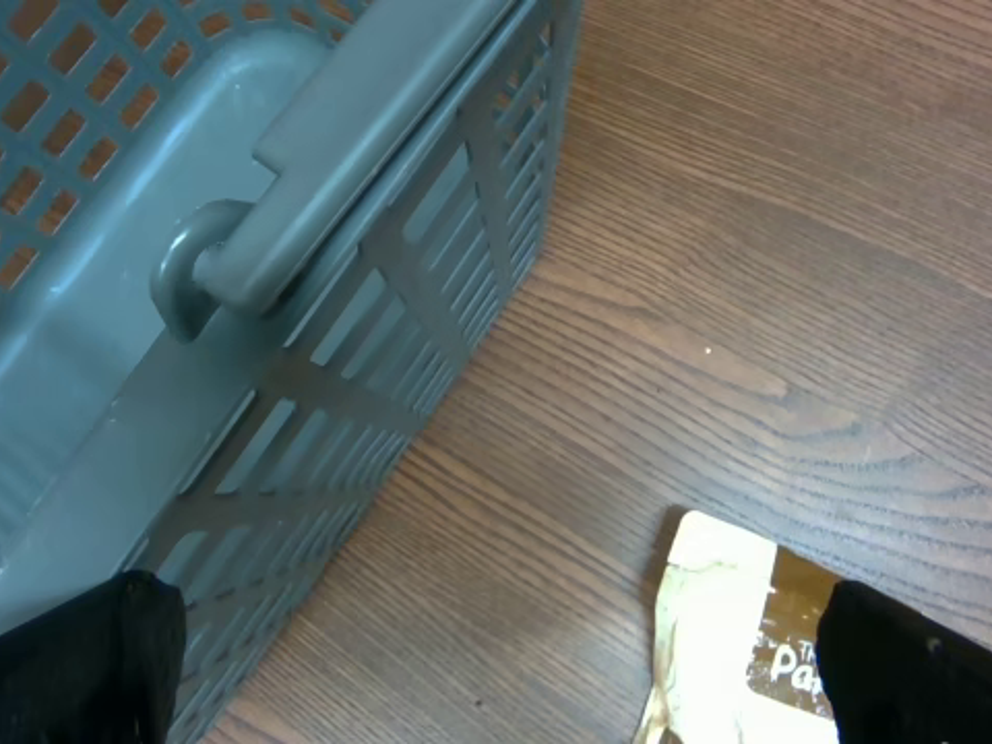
tool tip to the grey plastic basket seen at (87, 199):
382 mm.
